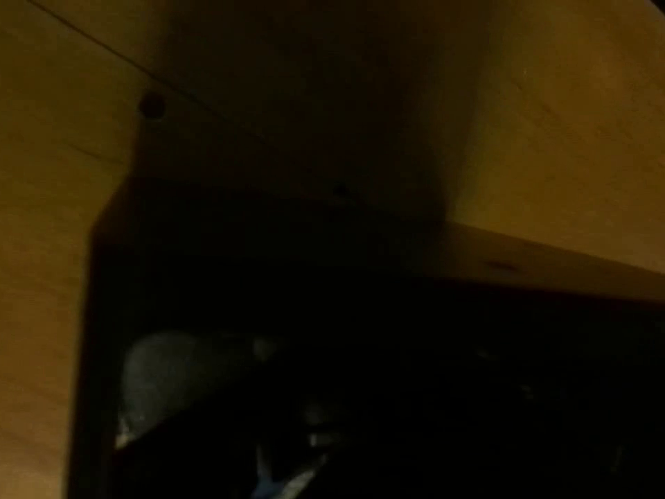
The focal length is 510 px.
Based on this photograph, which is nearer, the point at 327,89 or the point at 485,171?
the point at 327,89

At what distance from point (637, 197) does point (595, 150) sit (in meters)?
0.036

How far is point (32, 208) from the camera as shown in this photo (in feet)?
0.555

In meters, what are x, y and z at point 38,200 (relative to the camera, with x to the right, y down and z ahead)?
(-0.102, -0.017, 0.169)

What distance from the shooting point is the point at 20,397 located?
0.180m

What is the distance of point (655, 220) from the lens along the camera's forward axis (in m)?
0.264

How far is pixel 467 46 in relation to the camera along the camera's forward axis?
21.2 centimetres

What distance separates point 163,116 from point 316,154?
2.33 inches

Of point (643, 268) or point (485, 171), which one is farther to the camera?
point (643, 268)

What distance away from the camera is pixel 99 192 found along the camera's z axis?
0.175m

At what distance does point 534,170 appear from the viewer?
234mm

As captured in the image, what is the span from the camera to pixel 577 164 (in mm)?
241

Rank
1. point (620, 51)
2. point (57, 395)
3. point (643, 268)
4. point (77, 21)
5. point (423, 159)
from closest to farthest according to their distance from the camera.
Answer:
point (77, 21)
point (57, 395)
point (423, 159)
point (620, 51)
point (643, 268)

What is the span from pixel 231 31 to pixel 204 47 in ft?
0.038

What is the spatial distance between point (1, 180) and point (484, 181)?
18.9cm

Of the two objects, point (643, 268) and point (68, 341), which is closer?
point (68, 341)

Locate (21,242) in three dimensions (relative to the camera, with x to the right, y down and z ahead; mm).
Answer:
(-109, -2, 170)

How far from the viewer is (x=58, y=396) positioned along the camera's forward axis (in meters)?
0.185

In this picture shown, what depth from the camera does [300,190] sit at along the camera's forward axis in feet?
0.656

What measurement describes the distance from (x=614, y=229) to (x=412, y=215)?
10.8 centimetres

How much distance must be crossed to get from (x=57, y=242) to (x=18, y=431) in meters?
0.075

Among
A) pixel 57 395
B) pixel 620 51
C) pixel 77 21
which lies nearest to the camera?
pixel 77 21

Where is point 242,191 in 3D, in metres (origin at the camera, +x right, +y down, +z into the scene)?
(-0.034, -0.022, 0.191)
